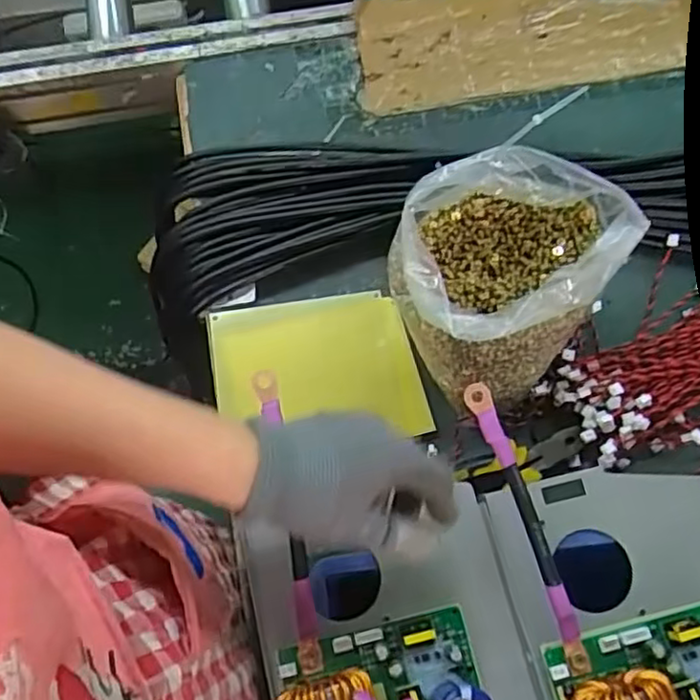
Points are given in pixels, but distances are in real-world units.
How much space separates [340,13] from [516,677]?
2.067 ft

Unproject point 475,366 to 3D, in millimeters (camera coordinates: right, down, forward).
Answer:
(96, 13, 524)

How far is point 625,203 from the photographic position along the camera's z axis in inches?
19.45

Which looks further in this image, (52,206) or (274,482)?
(52,206)

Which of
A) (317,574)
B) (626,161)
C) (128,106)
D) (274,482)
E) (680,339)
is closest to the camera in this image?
(274,482)

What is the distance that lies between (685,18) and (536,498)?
0.551m

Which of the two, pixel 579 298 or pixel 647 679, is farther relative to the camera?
pixel 579 298

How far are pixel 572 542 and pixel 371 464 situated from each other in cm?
18.8

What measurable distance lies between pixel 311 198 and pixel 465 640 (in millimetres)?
389

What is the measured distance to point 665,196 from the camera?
0.625 metres

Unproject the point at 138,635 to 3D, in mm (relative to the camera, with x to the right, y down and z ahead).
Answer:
(-108, 146, 351)

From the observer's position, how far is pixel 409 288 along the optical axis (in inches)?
19.29

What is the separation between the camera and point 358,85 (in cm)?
68.9

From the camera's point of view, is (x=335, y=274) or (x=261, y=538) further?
(x=335, y=274)

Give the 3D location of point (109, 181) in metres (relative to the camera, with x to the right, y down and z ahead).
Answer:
(-0.522, -0.367, 1.491)

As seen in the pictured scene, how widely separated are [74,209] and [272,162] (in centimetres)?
94.9

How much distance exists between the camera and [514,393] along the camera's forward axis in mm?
557

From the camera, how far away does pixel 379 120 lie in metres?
0.680

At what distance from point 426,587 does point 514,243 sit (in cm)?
26.9

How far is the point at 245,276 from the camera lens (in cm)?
60.2

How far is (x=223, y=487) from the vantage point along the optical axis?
35.3 centimetres

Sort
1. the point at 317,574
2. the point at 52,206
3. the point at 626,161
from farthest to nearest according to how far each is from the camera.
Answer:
the point at 52,206, the point at 626,161, the point at 317,574

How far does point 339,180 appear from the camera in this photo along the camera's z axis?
630 mm
